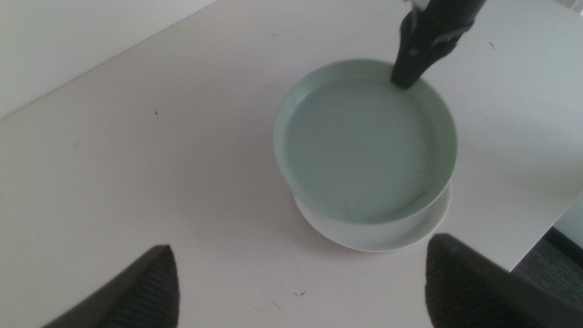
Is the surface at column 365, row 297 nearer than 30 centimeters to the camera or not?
no

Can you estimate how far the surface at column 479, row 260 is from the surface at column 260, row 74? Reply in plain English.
~57.4 centimeters

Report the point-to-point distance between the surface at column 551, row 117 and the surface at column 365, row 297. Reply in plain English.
They're about 35.7 centimeters apart.

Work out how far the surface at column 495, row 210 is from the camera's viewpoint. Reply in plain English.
The depth is 48.2 centimeters.

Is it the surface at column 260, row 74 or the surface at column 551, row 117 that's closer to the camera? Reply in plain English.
The surface at column 551, row 117 is nearer.

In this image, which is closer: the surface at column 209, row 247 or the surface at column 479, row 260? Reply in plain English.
The surface at column 479, row 260 is nearer the lens.

